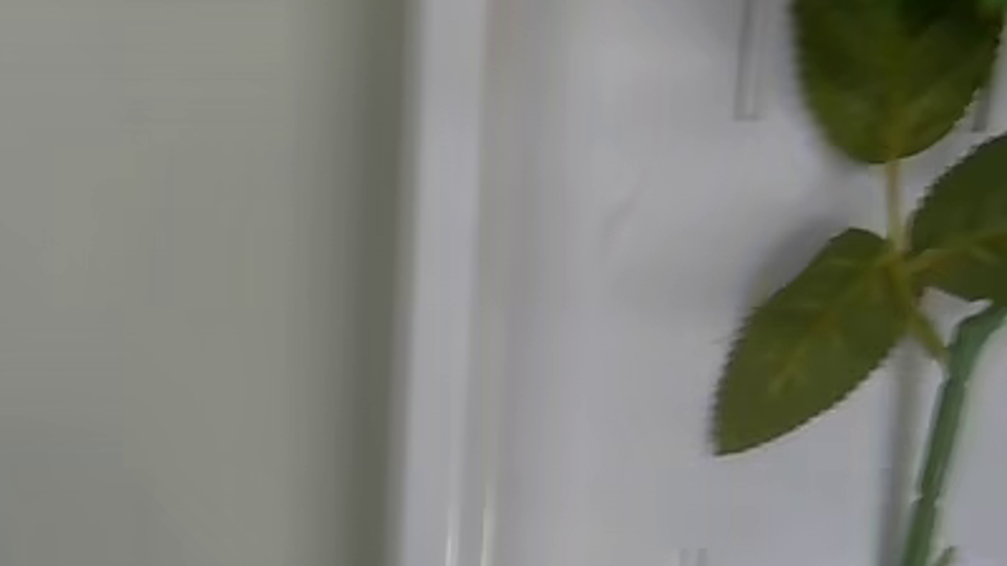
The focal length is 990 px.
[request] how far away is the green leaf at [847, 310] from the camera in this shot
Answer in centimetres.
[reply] 21.6 cm
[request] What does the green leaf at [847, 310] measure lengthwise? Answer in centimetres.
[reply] 5.2 cm
